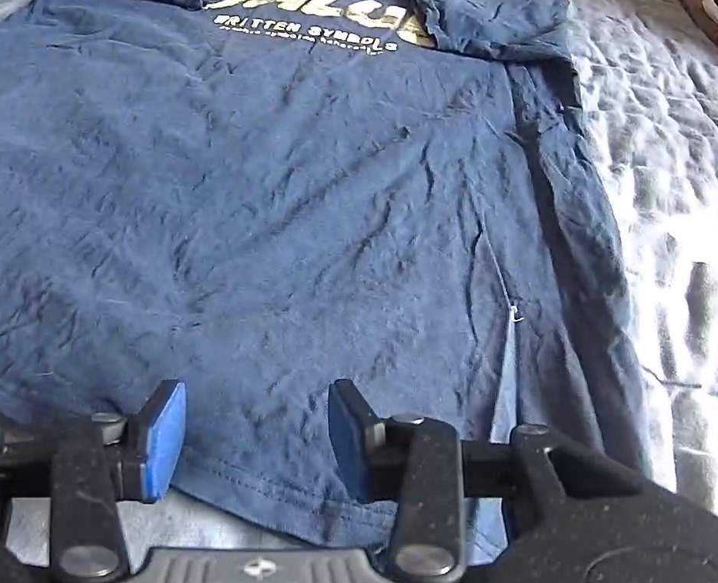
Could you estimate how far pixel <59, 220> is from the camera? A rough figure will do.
Close to 251 mm.
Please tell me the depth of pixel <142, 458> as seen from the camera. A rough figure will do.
88 mm, roughly.
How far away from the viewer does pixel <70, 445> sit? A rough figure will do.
It's about 79 mm away.
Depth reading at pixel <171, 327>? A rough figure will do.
218 mm or so.
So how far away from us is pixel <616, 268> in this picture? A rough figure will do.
Close to 267 mm.
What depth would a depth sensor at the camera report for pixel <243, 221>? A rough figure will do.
About 269 mm.
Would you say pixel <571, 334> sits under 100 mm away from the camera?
No.
